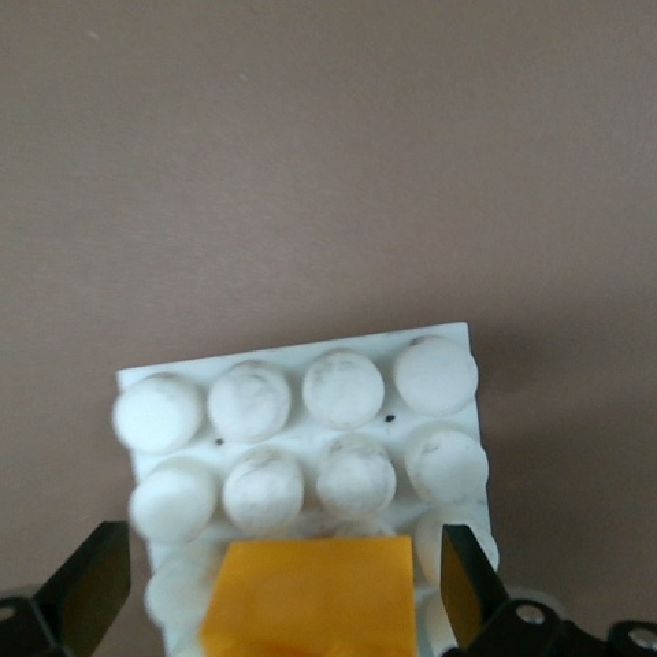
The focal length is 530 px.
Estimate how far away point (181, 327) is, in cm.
19.7
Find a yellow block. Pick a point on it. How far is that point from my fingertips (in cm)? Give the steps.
Where the fingertips would meet: pixel (287, 534), depth ≈ 16.4 cm
Yellow block: pixel (318, 596), depth ≈ 15.7 cm
Ahead = object depth - fingertip depth = 15.7 - 16.4 = -0.7 cm
Right of the fingertips ≈ 1.0 cm
Down from the fingertips ≈ 1.6 cm
Distance = sqrt(ahead^2 + right^2 + down^2) = sqrt((-0.7)^2 + 1.0^2 + 1.6^2) = 2.0 cm
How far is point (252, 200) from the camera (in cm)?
19.3
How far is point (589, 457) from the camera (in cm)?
20.1
